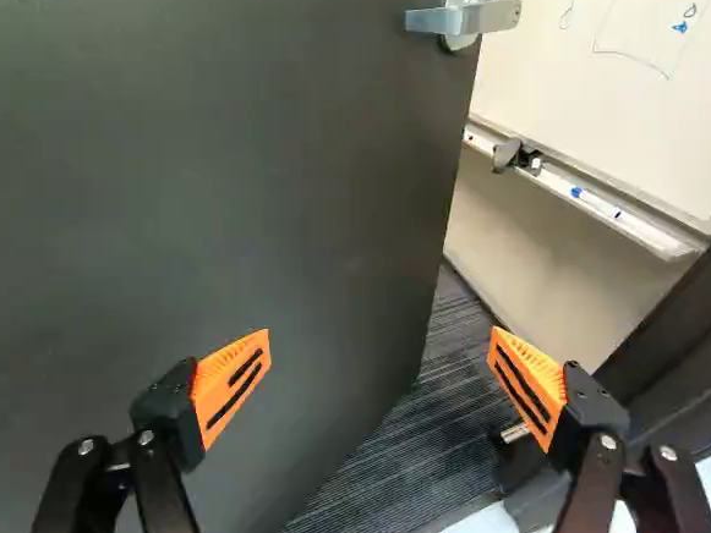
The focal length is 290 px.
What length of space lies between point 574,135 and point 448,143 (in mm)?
392

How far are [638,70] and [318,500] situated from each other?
122.5 centimetres

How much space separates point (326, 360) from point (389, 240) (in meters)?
0.250

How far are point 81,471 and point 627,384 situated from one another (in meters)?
0.549

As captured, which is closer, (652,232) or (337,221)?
(337,221)

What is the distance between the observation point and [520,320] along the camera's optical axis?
107.6cm

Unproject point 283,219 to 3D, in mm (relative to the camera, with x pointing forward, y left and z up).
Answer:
(338, 82, 54)

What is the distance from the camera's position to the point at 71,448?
10.3cm

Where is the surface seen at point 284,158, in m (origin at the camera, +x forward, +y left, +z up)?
(0.304, 0.073, 0.112)

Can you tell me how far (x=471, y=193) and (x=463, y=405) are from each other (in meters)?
0.841

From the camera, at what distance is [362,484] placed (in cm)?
80.6

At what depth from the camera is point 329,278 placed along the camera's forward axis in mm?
443

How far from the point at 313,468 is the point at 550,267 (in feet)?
2.990

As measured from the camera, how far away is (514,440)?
30.98 inches

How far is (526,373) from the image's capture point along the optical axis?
132mm

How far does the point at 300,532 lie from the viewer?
29.10 inches

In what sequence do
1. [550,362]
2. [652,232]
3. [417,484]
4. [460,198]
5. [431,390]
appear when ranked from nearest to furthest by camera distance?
[550,362], [652,232], [417,484], [431,390], [460,198]

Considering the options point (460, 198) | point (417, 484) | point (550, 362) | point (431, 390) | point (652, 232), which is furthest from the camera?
point (460, 198)

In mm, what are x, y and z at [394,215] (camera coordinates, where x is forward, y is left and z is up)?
(481, -65, 85)

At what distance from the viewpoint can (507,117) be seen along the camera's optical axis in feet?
2.665

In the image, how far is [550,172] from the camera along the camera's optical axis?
0.721 m

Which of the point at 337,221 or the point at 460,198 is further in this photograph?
the point at 460,198

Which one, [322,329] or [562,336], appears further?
[562,336]
